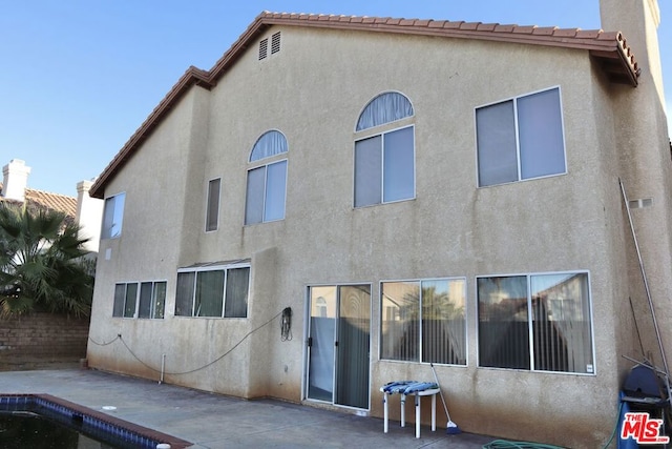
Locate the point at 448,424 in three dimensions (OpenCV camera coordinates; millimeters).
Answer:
(1780, 3146, 7664)

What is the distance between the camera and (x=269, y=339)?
10891mm

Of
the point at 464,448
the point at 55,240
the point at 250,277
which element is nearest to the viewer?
the point at 464,448

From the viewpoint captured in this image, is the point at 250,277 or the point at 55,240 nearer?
the point at 250,277

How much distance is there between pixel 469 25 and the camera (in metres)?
8.35

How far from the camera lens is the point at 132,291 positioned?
1490 centimetres

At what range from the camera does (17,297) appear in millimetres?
15555

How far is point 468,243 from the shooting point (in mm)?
8062

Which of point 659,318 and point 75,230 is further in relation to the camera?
point 75,230

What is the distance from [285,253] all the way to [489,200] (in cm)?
492

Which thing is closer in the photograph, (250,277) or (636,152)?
(636,152)

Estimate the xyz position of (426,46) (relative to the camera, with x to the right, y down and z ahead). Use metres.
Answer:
(1.73, -3.38, 9.25)

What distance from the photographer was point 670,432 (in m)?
6.66

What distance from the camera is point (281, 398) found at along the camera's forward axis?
415 inches

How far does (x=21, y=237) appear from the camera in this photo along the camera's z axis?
51.5 feet

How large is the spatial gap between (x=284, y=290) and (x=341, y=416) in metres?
3.09

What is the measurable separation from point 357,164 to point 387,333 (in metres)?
3.47

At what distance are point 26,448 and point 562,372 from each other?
7.97m

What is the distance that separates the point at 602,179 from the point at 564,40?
2.16m

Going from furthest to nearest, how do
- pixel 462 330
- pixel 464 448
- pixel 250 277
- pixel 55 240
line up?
pixel 55 240 > pixel 250 277 > pixel 462 330 > pixel 464 448

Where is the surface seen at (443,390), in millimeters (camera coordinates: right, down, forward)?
(1766, 2722, 7973)

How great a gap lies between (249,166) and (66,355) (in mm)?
10316

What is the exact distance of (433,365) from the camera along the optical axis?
26.8 ft
